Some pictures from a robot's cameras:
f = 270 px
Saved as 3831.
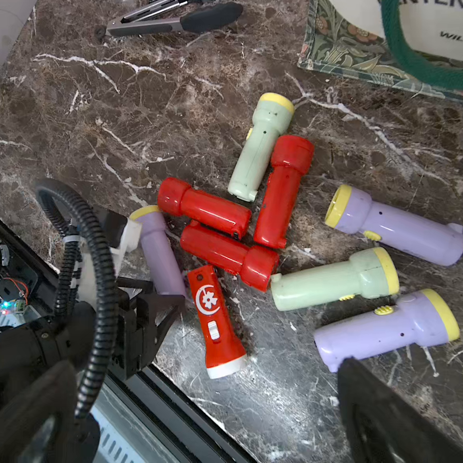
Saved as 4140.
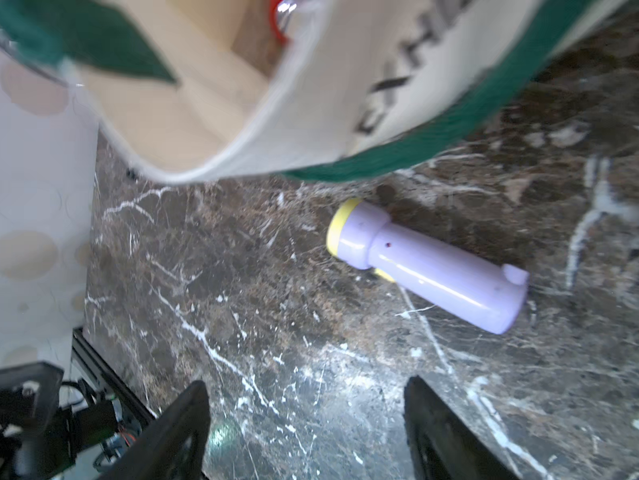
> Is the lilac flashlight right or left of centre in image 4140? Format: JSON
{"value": "right"}
